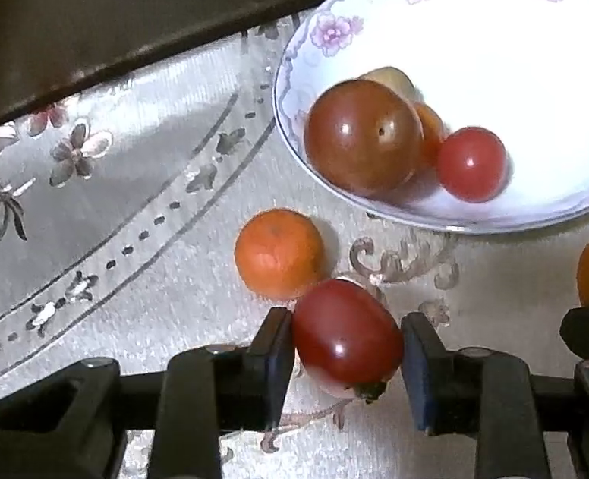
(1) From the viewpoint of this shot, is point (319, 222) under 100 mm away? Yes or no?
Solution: no
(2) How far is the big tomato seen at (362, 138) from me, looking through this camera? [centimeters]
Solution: It's about 17.9 cm away.
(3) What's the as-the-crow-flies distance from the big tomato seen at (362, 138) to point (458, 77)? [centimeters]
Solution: Estimated: 10.6 cm.
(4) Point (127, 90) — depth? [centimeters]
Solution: 31.5 cm from the camera.
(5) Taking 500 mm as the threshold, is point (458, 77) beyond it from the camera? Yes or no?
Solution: no
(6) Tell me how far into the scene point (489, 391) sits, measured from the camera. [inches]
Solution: Somewhere near 3.4 in.
